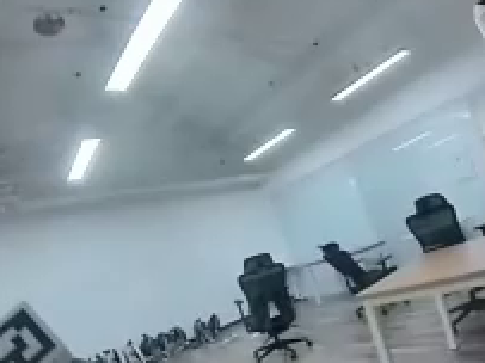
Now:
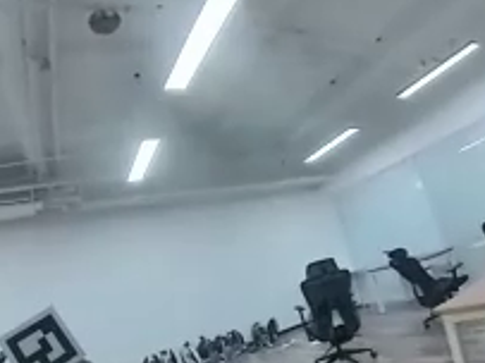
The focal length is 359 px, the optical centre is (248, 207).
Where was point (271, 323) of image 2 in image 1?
[212, 319]
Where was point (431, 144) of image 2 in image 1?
[363, 144]
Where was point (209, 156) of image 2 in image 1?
[148, 155]
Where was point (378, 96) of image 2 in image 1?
[314, 98]
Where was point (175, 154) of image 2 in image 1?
[115, 153]
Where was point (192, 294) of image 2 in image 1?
[134, 292]
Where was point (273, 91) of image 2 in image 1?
[213, 92]
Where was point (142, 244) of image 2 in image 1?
[83, 244]
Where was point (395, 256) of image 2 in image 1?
[328, 250]
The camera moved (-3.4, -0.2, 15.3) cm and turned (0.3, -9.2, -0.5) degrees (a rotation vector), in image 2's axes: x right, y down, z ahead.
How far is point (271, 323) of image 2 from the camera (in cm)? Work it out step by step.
Same point in image 1: (212, 319)
Lens distortion: small
With the camera's turn undone = (212, 319) rotated by (-0.3, 9.2, 0.5) degrees = (269, 321)
Disparity in x = 269 - 271 = -2 px, too small to triangulate
Estimated depth ≈ 568.5 cm
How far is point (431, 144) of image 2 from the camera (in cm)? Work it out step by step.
Same point in image 1: (363, 144)
Lens distortion: too large to triangulate
Estimated depth ≈ 515.4 cm
